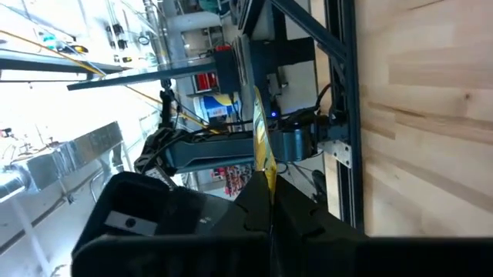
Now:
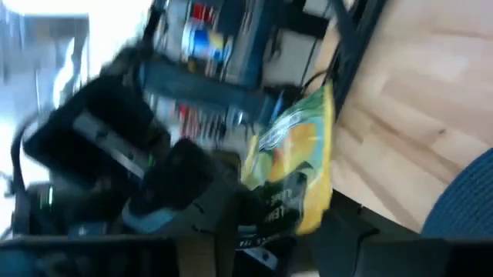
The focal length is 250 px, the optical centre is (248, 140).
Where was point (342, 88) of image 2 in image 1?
[351, 93]
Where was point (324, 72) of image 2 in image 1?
[329, 86]
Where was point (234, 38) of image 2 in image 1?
[239, 93]
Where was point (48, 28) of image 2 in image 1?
[90, 145]
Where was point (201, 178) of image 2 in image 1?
moved
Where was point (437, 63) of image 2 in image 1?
[428, 36]
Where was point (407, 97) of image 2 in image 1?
[415, 78]
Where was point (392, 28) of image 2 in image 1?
[370, 24]
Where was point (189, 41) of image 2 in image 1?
[201, 110]
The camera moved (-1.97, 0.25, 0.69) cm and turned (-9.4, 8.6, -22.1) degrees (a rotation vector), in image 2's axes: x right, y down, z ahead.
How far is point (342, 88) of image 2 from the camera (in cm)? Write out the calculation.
Match in image 1: (351, 93)
Lens distortion: small
Without the rotation = (351, 93) rotated by (9.4, -8.6, 22.1) degrees = (330, 89)
Shift in x = 330 - 342 = -12 px
Pixels from centre = 330 - 248 = 82 px
Depth = (focal length * move right - pixels from centre * move ahead) / shift = (250 * (-1.97) - 82 * 0.69) / (-12) = (-492.5 - 56.58) / (-12) = -549.08 / (-12) = 45.8 cm
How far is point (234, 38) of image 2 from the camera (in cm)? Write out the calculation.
Match in image 1: (239, 93)
Lens distortion: small
Without the rotation = (239, 93) rotated by (9.4, -8.6, 22.1) degrees = (228, 42)
Shift in x = 228 - 234 = -6 px, too small to triangulate
Depth: about 91.5 cm
